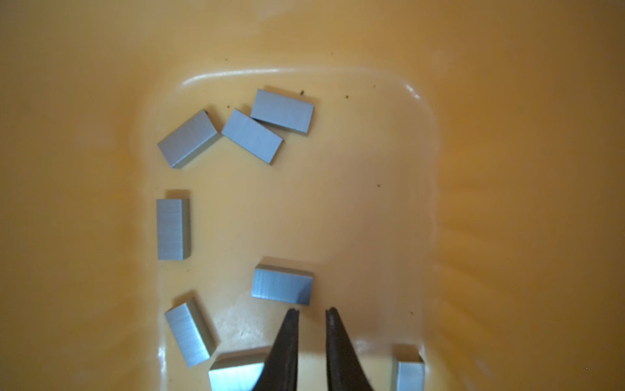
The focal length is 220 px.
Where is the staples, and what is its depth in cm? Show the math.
Position in the image: (282, 286)
Endpoints: (253, 279), (312, 290)
Apparent size = √((312 − 253)² + (290 − 279)²) = 60 px
Real size ≈ 2.7 cm
Depth = focal length × real size ÷ apparent size = 220 × 2.7 ÷ 60 = 9.9 cm
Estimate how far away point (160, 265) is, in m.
0.11
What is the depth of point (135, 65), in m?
0.09
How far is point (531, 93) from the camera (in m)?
0.06
